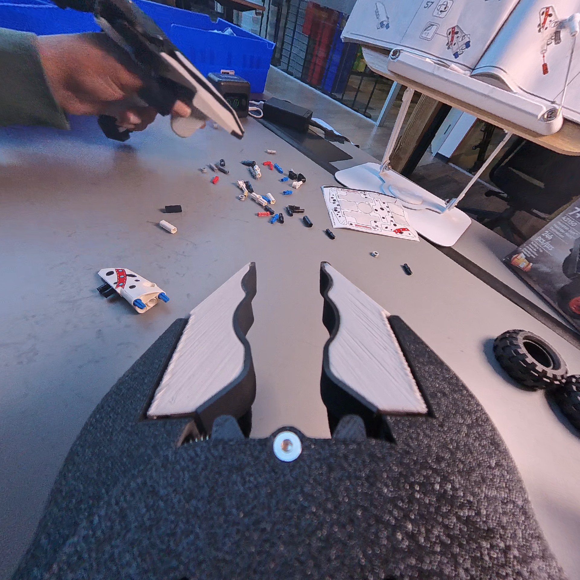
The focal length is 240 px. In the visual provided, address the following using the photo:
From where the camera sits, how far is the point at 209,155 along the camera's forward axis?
372mm

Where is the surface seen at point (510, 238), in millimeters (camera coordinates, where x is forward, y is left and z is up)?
(1815, -1646, 384)

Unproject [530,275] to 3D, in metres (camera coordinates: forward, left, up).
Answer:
(0.339, -0.335, 0.020)

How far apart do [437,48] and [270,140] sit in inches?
10.88

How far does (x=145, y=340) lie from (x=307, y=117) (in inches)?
22.33

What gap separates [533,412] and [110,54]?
1.689ft

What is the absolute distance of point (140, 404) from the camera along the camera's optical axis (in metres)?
0.064

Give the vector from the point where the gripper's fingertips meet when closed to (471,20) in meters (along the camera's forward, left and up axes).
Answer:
(0.123, -0.205, 0.290)

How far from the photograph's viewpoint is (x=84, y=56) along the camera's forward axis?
0.239 m

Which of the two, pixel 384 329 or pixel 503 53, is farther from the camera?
pixel 503 53

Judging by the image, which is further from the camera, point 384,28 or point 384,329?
point 384,28

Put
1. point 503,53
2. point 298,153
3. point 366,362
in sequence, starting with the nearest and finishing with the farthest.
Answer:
1. point 366,362
2. point 503,53
3. point 298,153

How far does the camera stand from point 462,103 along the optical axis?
0.978 ft

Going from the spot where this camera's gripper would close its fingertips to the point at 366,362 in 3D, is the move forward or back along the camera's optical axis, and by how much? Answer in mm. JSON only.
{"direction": "back", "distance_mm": 77}

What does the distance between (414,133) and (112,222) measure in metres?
2.655

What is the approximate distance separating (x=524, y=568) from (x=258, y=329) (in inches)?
6.88

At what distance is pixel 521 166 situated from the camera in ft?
5.681

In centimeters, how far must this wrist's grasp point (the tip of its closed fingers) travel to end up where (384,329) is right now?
7.9

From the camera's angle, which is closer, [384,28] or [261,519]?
[261,519]

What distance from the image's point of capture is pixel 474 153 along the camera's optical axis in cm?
325.7

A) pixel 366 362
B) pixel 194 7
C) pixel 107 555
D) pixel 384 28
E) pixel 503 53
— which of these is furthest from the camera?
pixel 194 7

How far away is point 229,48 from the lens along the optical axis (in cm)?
52.3

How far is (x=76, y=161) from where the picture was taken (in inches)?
11.28

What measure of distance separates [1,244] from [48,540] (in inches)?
10.13

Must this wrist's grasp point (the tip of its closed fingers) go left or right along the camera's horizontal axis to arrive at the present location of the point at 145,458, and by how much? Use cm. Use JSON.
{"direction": "left", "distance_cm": 3.2}

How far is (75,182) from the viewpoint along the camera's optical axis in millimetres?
264

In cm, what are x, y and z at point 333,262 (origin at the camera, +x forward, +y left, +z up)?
(28.0, -5.0, 3.2)
